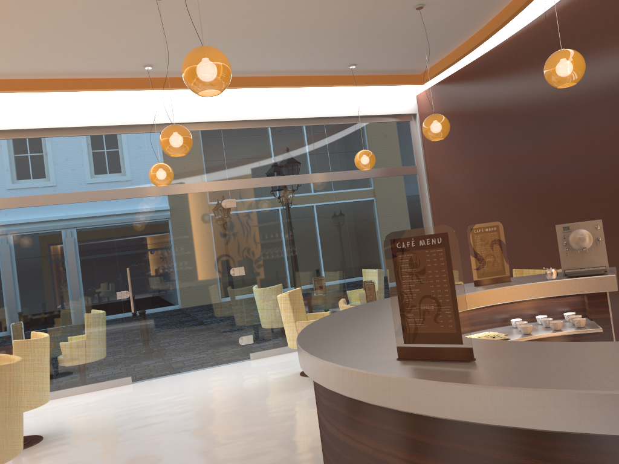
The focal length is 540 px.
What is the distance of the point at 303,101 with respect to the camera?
325 inches

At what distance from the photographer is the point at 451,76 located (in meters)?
7.98

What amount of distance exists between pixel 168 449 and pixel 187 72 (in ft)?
10.0

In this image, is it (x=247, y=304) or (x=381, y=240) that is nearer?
(x=247, y=304)

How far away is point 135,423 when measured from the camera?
5.30 m

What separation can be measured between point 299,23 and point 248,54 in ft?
3.19

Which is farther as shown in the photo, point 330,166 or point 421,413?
point 330,166

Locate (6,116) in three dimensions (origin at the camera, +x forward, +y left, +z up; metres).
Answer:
(6.85, 3.87, 1.47)

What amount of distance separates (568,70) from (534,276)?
1610 millimetres

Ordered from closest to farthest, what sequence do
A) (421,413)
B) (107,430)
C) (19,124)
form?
(421,413)
(107,430)
(19,124)

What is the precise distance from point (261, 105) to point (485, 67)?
320 cm

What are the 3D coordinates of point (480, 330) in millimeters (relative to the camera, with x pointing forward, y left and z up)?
(3503, -1116, -642)

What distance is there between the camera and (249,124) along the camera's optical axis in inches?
315

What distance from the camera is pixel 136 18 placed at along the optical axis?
536cm

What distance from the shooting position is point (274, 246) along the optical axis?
8.01 m

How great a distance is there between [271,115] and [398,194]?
7.99 feet

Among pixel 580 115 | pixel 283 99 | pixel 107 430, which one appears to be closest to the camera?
pixel 107 430

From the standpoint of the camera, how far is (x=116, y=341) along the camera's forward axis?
7.18m

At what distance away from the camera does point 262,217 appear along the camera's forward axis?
7.98 meters

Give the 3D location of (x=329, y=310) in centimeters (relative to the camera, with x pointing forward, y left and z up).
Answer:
(823, -30, -120)

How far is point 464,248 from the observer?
26.7 ft

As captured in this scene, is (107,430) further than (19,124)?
No

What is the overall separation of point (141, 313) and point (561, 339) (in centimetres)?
563
